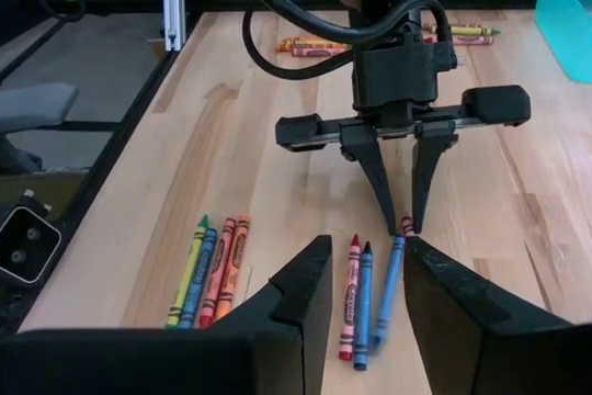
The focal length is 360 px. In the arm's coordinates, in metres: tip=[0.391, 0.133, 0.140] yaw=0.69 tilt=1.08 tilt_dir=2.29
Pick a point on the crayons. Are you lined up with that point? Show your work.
Crayons: at (366, 285)
Where the gripper would land if lowered straight down: (371, 380)
Gap right in the picture ≈ 0.000 m
Gap up in the picture ≈ 0.058 m
Picture right, in the arm's axes = (cos(yaw), sin(yaw)) = (cos(0.69), sin(0.69)) = (0.771, 0.637)
Picture up, in the arm's axes = (-sin(yaw), cos(yaw)) = (-0.637, 0.771)
Move = gap right · picture right + gap up · picture up = 0.000 · (0.771, 0.637) + 0.058 · (-0.637, 0.771) = (-0.037, 0.045) m
Goal = tip + move = (0.391, 0.133) + (-0.037, 0.045) = (0.354, 0.178) m
Length of the move = √((-0.037)² + 0.045²) = 0.058 m
Lined up (within 0.02 m)? 0.058 ≥ 0.02, so no
